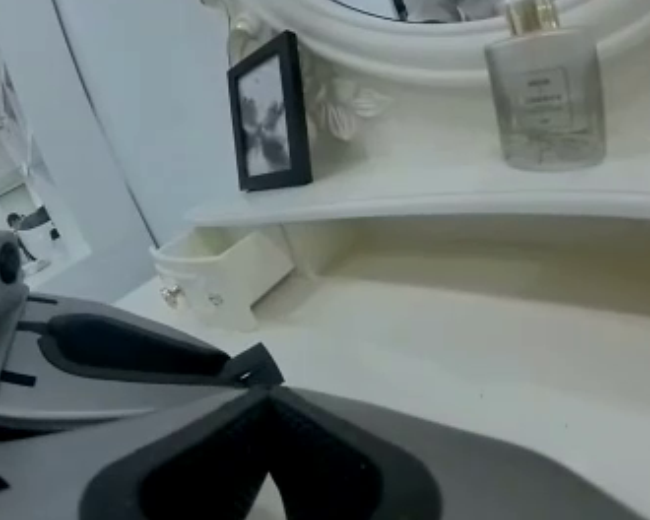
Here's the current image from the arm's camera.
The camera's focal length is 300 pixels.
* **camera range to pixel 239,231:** 32.4 cm
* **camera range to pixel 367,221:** 33.7 cm
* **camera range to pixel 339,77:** 27.8 cm
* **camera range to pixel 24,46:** 59.5 cm
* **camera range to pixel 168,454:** 5.9 cm
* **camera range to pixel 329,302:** 26.8 cm
